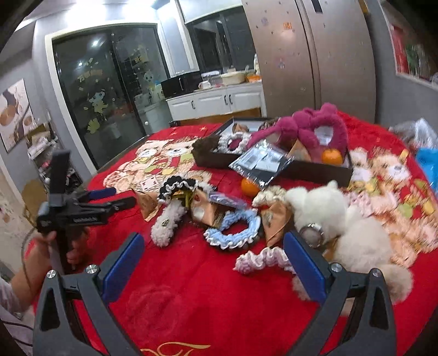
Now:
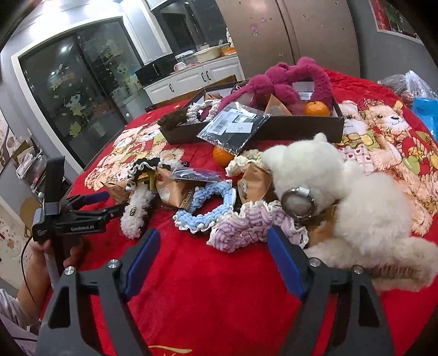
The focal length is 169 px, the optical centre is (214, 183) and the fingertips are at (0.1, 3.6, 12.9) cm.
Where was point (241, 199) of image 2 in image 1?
[264, 226]
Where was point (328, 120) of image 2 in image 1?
[340, 169]
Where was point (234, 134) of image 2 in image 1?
[263, 170]
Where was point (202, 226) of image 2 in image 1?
[231, 244]
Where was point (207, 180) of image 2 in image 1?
[237, 207]
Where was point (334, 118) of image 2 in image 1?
[345, 168]
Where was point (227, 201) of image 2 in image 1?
[253, 227]
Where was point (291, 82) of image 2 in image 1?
[313, 128]
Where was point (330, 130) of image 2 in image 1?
[340, 177]
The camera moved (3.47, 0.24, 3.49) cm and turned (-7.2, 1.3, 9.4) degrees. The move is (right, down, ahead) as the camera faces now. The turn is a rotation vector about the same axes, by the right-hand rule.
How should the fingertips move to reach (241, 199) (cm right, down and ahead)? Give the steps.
Same point in image 1: (264, 226)
Lens distortion: too large to triangulate
Estimated depth ≈ 15.8 cm
Right of the camera = (x − centre x) × depth / focal length = (241 − 214) × 15.8 / 169 = 2.5 cm
Down from the camera = (y − centre y) × depth / focal length = (199 − 183) × 15.8 / 169 = 1.5 cm
Offset = (right, down, depth) − fingertips = (2.5, 1.5, 15.8) − (0.1, 3.6, 12.9) = (2.4, -2.1, 2.9) cm
Between the fingers? no
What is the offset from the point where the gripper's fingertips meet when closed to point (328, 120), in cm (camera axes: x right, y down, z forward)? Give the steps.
Same point in image 1: (340, 169)
Lens distortion: too large to triangulate
Estimated depth ≈ 16.6 cm
Right of the camera ≈ 14.3 cm
Down from the camera ≈ -7.9 cm
Offset = (right, down, depth) − fingertips = (14.3, -7.9, 16.6) − (0.1, 3.6, 12.9) = (14.2, -11.5, 3.7) cm
Between the fingers? no
